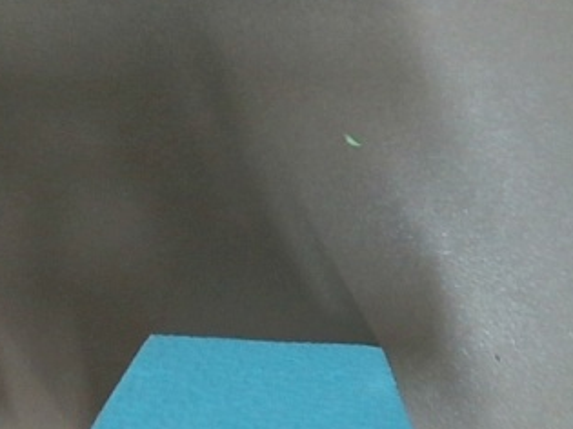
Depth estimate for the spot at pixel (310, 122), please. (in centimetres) 16.8 cm
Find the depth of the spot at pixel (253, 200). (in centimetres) 17.1 cm
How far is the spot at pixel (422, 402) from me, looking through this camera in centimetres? 17.8 cm
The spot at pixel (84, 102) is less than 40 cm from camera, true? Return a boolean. True
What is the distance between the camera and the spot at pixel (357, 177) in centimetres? 17.0 cm
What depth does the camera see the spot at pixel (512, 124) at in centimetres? 16.7 cm
